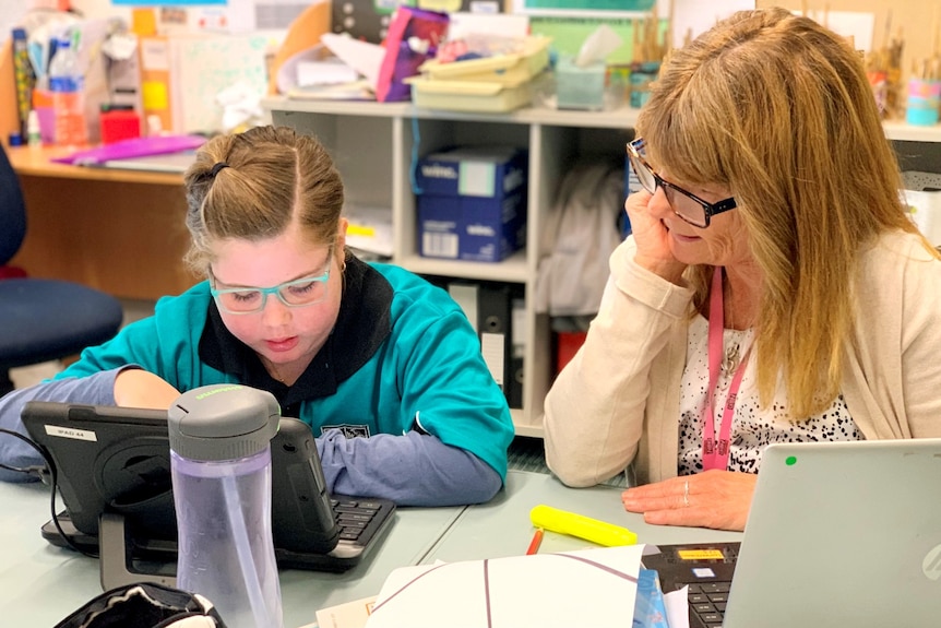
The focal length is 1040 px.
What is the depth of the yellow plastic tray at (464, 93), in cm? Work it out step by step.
Edge pixels: (411, 94), (531, 97)
Real span ≈ 28.9 cm
Span in pixels = √((531 − 411)² + (97 − 94)²) = 120 px
Distance from the camera = focal length × real span ÷ span in pixels = 1040 × 28.9 ÷ 120 = 250.5 cm
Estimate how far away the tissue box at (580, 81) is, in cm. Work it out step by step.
Edge pixels: (571, 59), (571, 109)
Real span ≈ 12.3 cm
Span in pixels = 109 − 59 = 50 px
Distance from the camera = focal length × real span ÷ span in pixels = 1040 × 12.3 ÷ 50 = 255.8 cm
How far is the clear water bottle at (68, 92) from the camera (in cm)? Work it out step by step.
Edge pixels: (62, 38), (70, 145)
Real span ≈ 33.5 cm
Span in pixels = √((70 − 62)² + (145 − 38)²) = 107 px
Distance from the camera = focal length × real span ÷ span in pixels = 1040 × 33.5 ÷ 107 = 325.6 cm
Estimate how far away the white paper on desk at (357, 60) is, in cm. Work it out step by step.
Edge pixels: (321, 36), (376, 86)
Real span ≈ 20.2 cm
Span in pixels = √((376 − 321)² + (86 − 36)²) = 74 px
Distance from the camera = focal length × real span ÷ span in pixels = 1040 × 20.2 ÷ 74 = 283.9 cm
